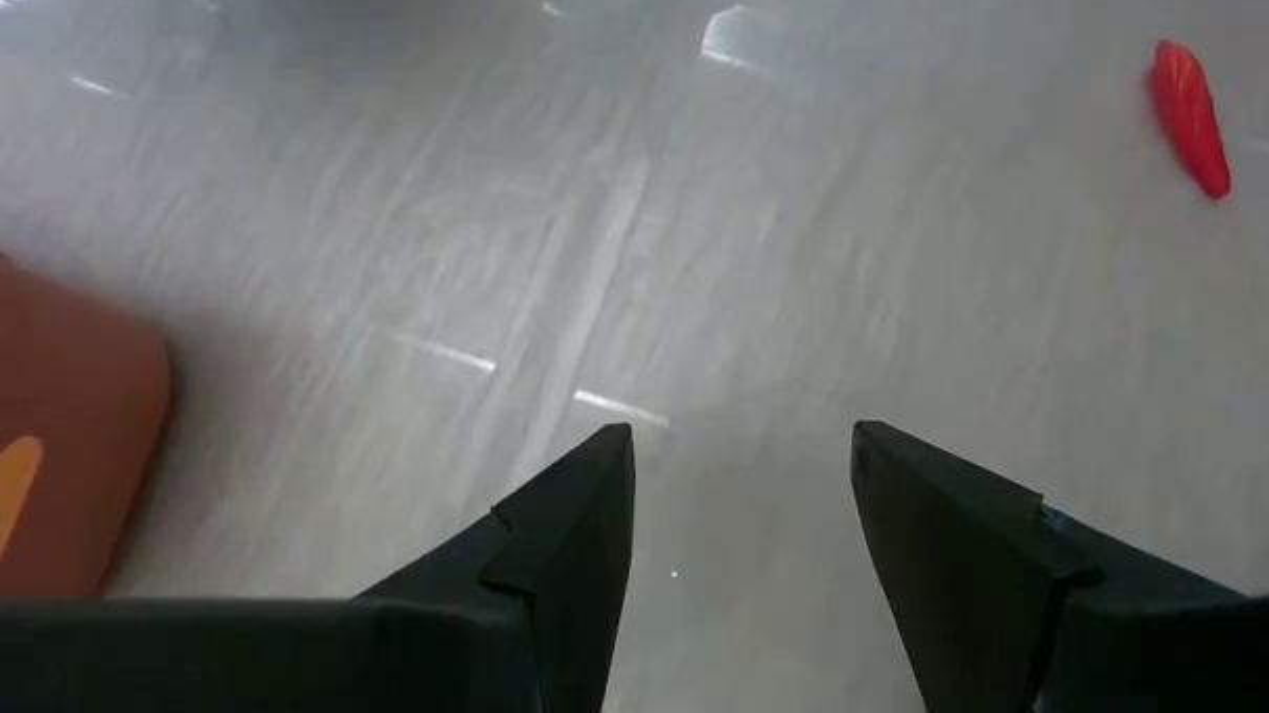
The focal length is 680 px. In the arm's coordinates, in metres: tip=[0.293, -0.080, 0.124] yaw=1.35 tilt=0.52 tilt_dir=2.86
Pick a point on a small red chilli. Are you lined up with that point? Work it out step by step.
Small red chilli: at (1181, 93)
Where the gripper would land: (695, 461)
Offset right in the picture ~ 0.171 m
Offset up in the picture ~ 0.127 m
Picture right, in the arm's axes = (cos(yaw), sin(yaw)) = (cos(1.35), sin(1.35)) = (0.219, 0.976)
Picture up, in the arm's axes = (-sin(yaw), cos(yaw)) = (-0.976, 0.219)
Move = offset right * picture right + offset up * picture up = 0.171 * (0.219, 0.976) + 0.127 * (-0.976, 0.219) = (-0.087, 0.195) m
New position = tip + move = (0.293, -0.080) + (-0.087, 0.195) = (0.206, 0.115) m
Length of the move = sqrt((-0.087)**2 + 0.195**2) = 0.214 m
Lined up (within 0.02 m)? 0.214 >= 0.02, so no
